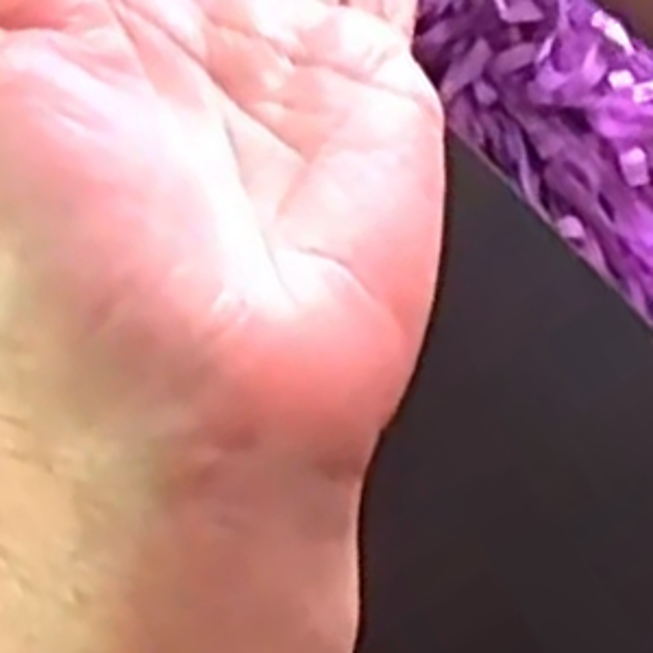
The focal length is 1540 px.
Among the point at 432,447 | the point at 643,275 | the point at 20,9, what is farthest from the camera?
the point at 643,275

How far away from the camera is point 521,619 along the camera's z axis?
0.275 m

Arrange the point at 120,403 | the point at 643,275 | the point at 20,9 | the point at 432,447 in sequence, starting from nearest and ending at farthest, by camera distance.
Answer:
the point at 120,403, the point at 20,9, the point at 432,447, the point at 643,275

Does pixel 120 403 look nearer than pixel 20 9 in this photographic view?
Yes

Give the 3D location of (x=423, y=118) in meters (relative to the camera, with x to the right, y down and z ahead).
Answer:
(0.016, -0.033, 0.247)

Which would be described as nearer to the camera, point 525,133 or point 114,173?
point 114,173

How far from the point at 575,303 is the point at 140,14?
0.097 metres

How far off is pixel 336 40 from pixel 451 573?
0.095 m

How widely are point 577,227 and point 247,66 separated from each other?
0.420 metres

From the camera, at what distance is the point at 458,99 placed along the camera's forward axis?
0.663 meters

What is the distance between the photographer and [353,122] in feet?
0.786

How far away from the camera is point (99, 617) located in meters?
0.205

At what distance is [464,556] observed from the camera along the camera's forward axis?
0.276m

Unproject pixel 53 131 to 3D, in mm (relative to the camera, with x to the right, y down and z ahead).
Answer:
(-36, -26, 203)

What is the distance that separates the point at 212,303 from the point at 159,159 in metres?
0.023

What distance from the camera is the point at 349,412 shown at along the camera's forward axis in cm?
22.0

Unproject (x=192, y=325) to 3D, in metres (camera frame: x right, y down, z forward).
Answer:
(-0.018, 0.000, 0.206)

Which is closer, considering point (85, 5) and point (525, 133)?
point (85, 5)

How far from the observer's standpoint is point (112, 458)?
202 mm

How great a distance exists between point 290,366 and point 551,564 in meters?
0.086

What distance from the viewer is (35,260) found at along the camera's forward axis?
0.199 metres

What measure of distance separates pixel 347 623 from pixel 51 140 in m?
0.083

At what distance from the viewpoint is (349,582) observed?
231 millimetres
